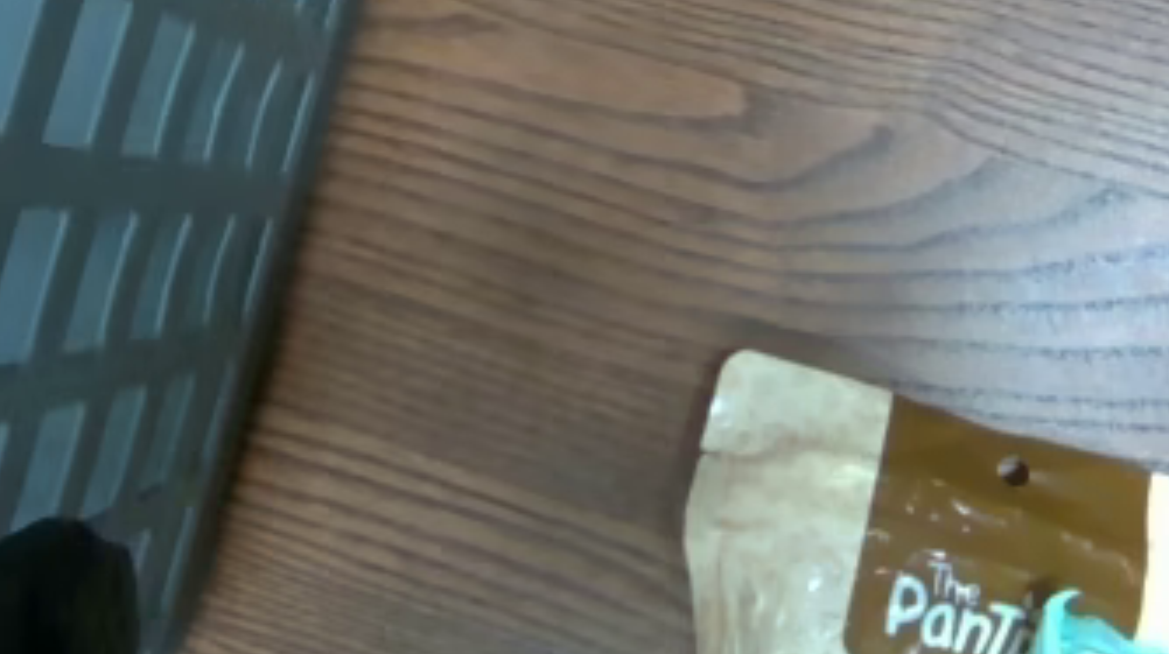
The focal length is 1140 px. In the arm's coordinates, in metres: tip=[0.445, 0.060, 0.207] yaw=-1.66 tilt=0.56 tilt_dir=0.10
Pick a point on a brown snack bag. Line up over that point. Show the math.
Brown snack bag: at (894, 522)
Spot straight below the gripper: (753, 394)
Gap right in the image ≈ 0.035 m
Gap up in the image ≈ -0.029 m
Image right, in the arm's axes = (cos(yaw), sin(yaw)) = (cos(-1.66), sin(-1.66)) = (-0.089, -0.996)
Image up, in the arm's axes = (-sin(yaw), cos(yaw)) = (0.996, -0.089)
Move = gap right × image right + gap up × image up = 0.035 × (-0.089, -0.996) + (-0.029) × (0.996, -0.089) = (-0.032, -0.032) m
Goal = tip + move = (0.445, 0.060) + (-0.032, -0.032) = (0.413, 0.028) m
Distance to move = √((-0.032)² + (-0.032)²) = 0.045 m
Lined up already (within 0.02 m)? 0.045 ≥ 0.02, so no
